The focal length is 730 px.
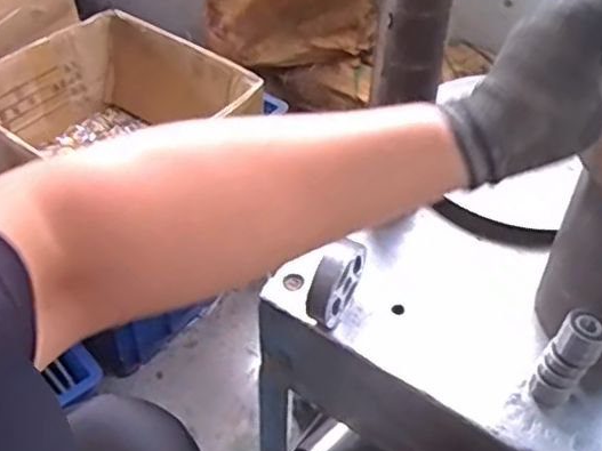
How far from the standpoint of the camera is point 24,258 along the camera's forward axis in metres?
0.328

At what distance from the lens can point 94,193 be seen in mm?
351

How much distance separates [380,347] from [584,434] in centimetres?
17.9

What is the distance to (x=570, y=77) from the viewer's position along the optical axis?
15.83 inches

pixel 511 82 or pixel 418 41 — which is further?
pixel 418 41

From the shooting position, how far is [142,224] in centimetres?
35.4

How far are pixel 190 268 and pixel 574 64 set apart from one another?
24.0 cm

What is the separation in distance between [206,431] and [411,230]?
0.516m

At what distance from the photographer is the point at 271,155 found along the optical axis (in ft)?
1.199

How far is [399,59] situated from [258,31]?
704mm

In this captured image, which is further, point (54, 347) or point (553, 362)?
point (553, 362)

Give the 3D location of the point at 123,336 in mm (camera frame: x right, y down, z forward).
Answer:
(-272, 169, 1134)

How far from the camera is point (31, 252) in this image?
34.2 cm

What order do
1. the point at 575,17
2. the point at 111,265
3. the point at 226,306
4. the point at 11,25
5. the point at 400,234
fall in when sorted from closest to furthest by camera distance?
1. the point at 111,265
2. the point at 575,17
3. the point at 400,234
4. the point at 11,25
5. the point at 226,306

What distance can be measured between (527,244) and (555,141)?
0.337m

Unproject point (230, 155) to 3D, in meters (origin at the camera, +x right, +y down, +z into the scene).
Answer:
(-0.035, -0.035, 0.362)

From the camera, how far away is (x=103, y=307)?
373 millimetres

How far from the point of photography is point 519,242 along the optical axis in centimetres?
73.3

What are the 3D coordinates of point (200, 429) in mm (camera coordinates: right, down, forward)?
(-149, 302, 1102)

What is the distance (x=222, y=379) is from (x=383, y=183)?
2.679 feet

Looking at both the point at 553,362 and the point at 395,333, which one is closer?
the point at 553,362

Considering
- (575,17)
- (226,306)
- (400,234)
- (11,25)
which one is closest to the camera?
(575,17)

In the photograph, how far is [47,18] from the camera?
1.094 m
